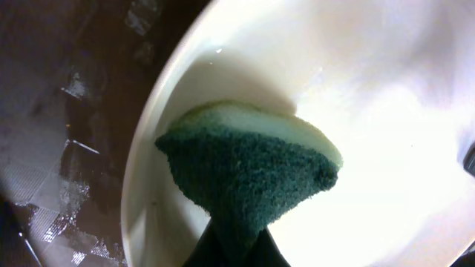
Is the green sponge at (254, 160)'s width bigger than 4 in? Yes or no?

no

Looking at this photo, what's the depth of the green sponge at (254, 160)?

6.8 cm

